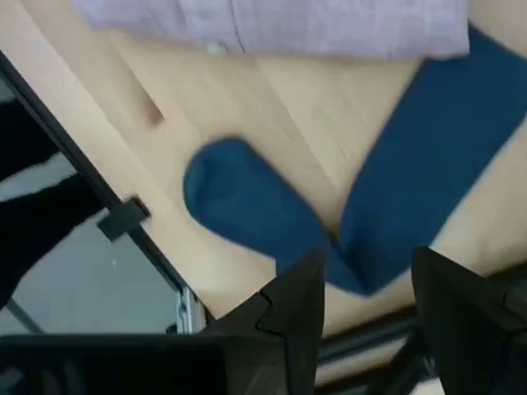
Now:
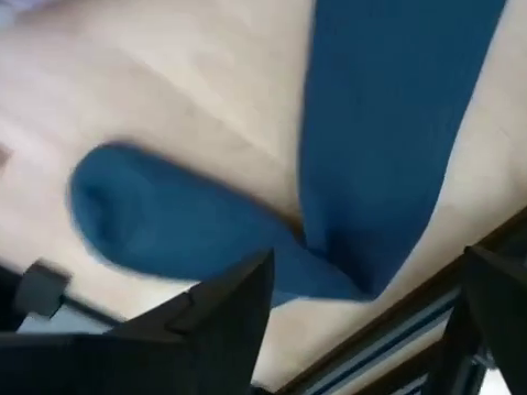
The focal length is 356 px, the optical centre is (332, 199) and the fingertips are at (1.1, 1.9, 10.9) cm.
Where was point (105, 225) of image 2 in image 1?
[202, 187]
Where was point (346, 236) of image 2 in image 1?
[363, 248]
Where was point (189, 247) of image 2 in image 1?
[253, 222]
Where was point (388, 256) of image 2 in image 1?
[386, 270]
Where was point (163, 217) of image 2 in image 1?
[245, 196]
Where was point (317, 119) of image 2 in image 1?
[373, 168]
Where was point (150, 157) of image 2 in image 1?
[255, 155]
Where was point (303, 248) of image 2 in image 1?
[332, 247]
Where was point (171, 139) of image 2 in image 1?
[272, 148]
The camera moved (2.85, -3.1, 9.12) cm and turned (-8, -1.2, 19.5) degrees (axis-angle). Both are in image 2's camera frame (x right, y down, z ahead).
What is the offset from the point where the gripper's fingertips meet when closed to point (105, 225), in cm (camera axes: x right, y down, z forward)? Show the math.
Match in image 1: (202, 187)
Lens distortion: small
Corrected for the turn = (202, 187) rotated by (8, 1.2, -19.5) degrees = (205, 181)
Parallax in x = 205 − 105 = 100 px
Pixels from centre = 205 − 332 = -127 px
Depth = (focal length × move right − pixels from centre × move ahead) / parallax = (356 × 2.85 − (-127) × 9.12) / 100 = (1014.6 − (-1158.24)) / 100 = 2172.84 / 100 = 21.7 cm
Right of the camera ≈ -14.0 cm
Down from the camera ≈ 1.5 cm
Offset = (right, down, depth) − fingertips = (-14.0, 1.5, 21.7) − (1.1, 1.9, 10.9) = (-15.1, -0.4, 10.8) cm
Between the fingers? no
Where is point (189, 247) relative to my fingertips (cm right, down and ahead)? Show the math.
Match in image 1: (253, 222)
Lens distortion: small
Corrected for the turn = (253, 222) rotated by (8, 1.2, -19.5) degrees = (265, 197)
Parallax in x = 265 − 189 = 76 px
Pixels from centre = 265 − 332 = -67 px
Depth = (focal length × move right − pixels from centre × move ahead) / parallax = (356 × 2.85 − (-67) × 9.12) / 76 = (1014.6 − (-611.04)) / 76 = 1625.64 / 76 = 21.4 cm
Right of the camera = (x − centre x) × depth / focal length = (189 − 332) × 21.4 / 356 = -8.6 cm
Down from the camera = (y − centre y) × depth / focal length = (247 − 199) × 21.4 / 356 = 2.9 cm
Offset = (right, down, depth) − fingertips = (-8.6, 2.9, 21.4) − (1.1, 1.9, 10.9) = (-9.7, 1.0, 10.5) cm
Between the fingers? no
